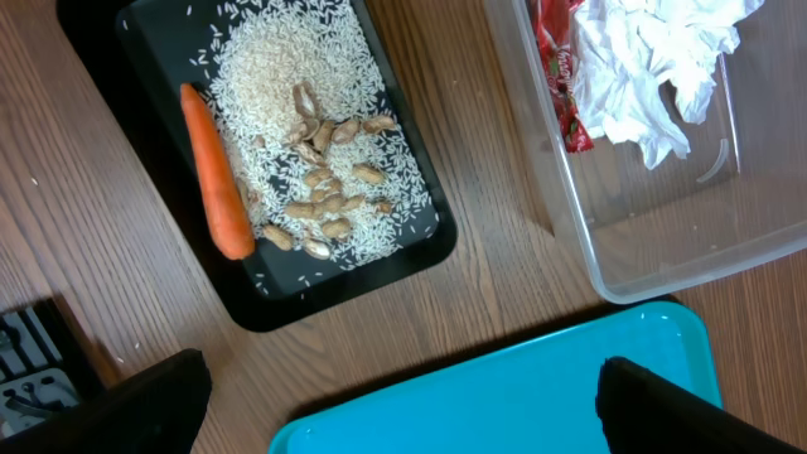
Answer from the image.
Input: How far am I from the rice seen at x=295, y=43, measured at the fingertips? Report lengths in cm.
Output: 27.4 centimetres
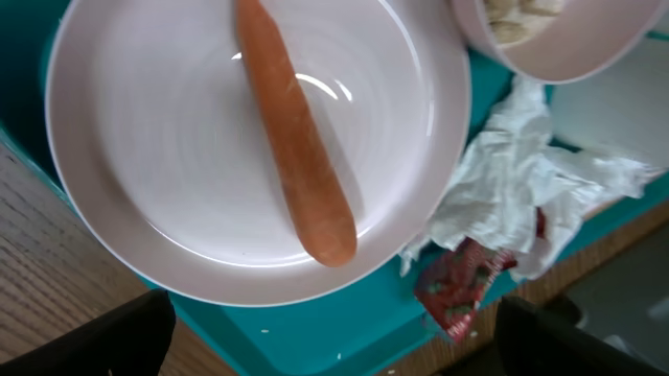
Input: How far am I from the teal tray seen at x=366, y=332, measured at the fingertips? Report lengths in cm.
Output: 19.3 centimetres
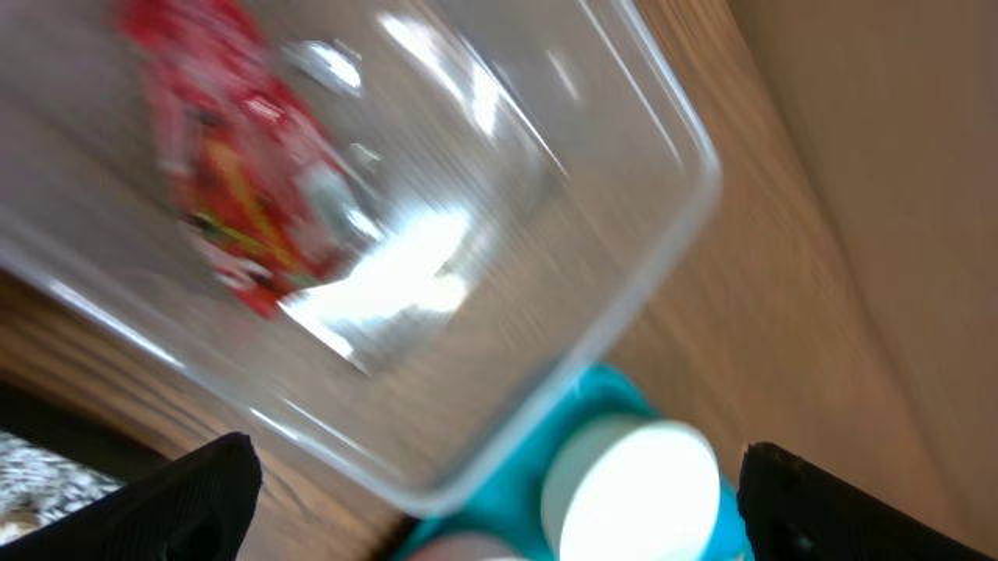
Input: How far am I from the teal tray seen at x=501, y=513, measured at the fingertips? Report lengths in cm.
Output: 24.6 centimetres
